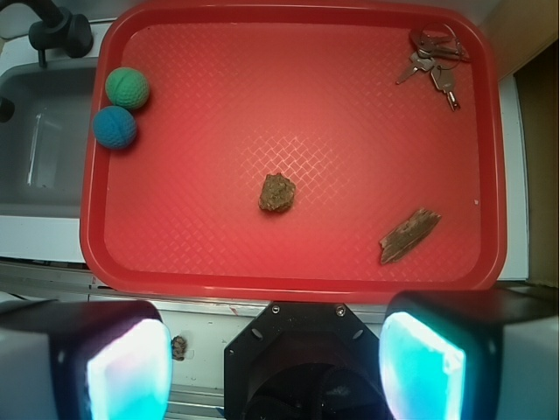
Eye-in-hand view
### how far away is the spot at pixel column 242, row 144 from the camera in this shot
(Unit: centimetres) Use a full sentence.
By my estimate, the spot at pixel column 242, row 144 is 29.7 centimetres from the camera.

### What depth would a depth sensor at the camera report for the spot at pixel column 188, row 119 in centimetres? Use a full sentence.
The distance between the lens and the spot at pixel column 188, row 119 is 30.1 centimetres.

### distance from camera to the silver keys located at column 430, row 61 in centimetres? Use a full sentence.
The camera sees the silver keys located at column 430, row 61 at a depth of 29.4 centimetres.

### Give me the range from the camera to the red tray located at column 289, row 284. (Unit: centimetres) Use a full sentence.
The red tray located at column 289, row 284 is at a depth of 27.6 centimetres.

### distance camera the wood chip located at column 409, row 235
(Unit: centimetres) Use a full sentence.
Relative to the camera, the wood chip located at column 409, row 235 sits at a depth of 27.7 centimetres.

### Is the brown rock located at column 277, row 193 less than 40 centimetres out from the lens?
Yep.

